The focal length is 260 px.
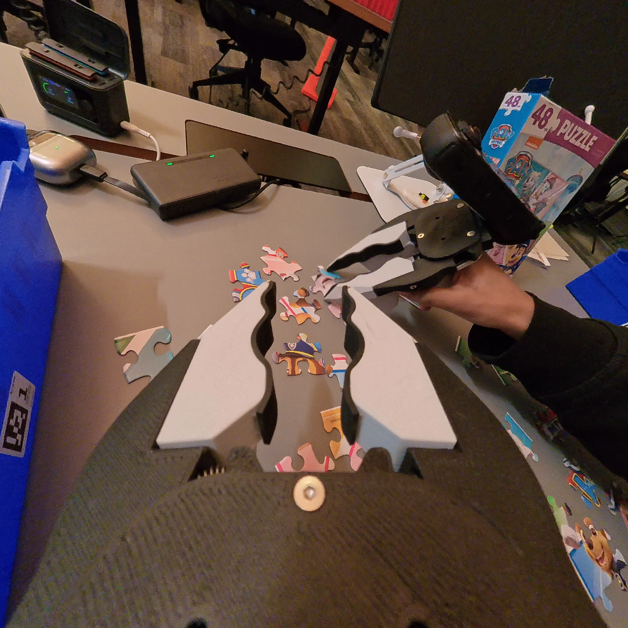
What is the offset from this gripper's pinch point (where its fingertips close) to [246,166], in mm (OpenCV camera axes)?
(-84, -168, 174)

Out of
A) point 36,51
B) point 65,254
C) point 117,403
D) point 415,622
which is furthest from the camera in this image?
point 36,51

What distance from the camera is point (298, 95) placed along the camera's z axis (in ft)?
7.825

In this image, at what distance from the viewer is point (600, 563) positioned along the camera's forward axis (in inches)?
10.04

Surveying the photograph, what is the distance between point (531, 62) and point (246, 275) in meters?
0.400

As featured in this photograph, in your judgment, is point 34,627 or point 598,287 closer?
point 34,627

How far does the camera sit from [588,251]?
9.948ft

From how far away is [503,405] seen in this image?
0.320m

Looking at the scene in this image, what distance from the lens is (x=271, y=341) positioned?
10.3cm

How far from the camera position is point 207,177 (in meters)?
0.296

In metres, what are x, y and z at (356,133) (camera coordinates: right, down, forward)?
(0.381, -1.624, 2.372)

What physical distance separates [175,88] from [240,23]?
59.4cm

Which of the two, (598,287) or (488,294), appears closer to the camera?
(488,294)

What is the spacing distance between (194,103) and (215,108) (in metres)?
0.031

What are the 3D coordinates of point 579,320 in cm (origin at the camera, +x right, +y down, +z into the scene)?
(24.9, 0.6, 24.8)

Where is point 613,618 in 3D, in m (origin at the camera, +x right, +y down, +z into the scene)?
(0.264, 0.268, 0.232)

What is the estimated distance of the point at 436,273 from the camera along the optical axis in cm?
22.3

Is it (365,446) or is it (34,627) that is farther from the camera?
(365,446)

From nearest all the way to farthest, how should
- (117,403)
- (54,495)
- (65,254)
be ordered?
(54,495), (117,403), (65,254)

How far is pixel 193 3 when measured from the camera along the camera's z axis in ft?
8.353

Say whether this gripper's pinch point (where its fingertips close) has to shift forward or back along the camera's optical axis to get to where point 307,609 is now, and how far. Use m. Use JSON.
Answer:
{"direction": "back", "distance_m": 0.115}

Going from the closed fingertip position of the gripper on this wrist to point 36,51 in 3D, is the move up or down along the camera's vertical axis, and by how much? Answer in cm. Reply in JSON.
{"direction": "up", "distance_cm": 23.9}

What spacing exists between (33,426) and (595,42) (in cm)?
64.6

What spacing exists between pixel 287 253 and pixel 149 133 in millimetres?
220

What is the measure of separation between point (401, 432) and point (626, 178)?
4.354 metres

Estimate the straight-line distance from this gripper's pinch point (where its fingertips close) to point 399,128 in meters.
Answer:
0.267

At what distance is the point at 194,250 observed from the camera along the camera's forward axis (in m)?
0.272
